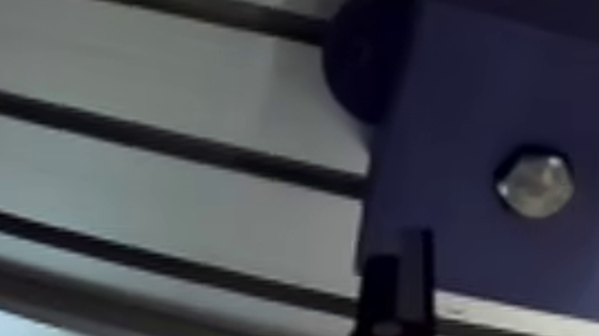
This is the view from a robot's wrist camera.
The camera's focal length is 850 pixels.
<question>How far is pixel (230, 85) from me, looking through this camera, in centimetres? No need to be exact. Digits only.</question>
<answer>28</answer>
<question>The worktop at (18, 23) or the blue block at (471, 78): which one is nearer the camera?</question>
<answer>blue block</answer>
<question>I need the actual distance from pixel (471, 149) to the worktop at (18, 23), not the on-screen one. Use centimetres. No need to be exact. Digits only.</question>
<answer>16</answer>
